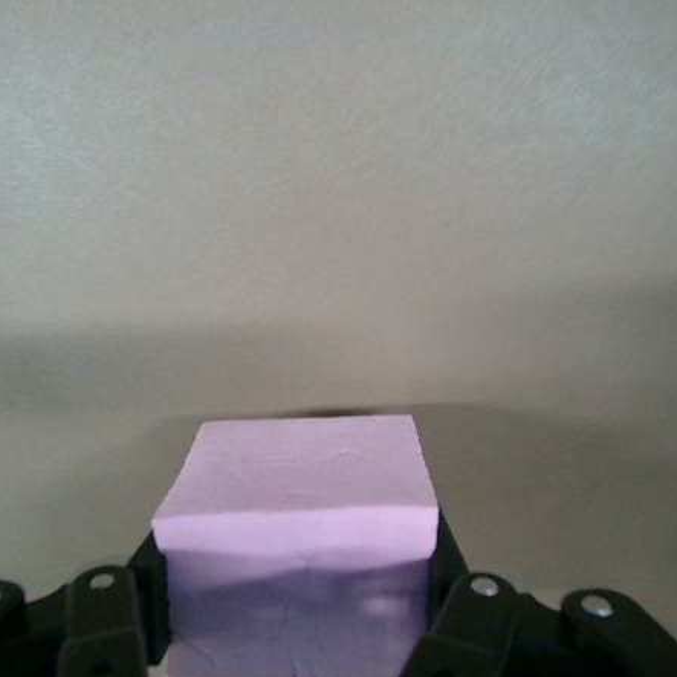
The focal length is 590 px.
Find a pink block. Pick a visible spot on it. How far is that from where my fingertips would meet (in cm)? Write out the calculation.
Where the fingertips would meet: pixel (306, 546), depth ≈ 16.4 cm
Pink block: pixel (297, 523), depth ≈ 12.2 cm
Ahead = object depth - fingertip depth = 12.2 - 16.4 = -4.2 cm
Right of the fingertips ≈ 0.1 cm
Down from the fingertips ≈ -2.1 cm
Straight-line distance = √(ahead² + right² + down²) = √((-4.2)² + 0.1² + (-2.1)²) = 4.7 cm
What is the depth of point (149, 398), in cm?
21.3
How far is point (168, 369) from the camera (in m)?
0.211
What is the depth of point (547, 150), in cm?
19.1
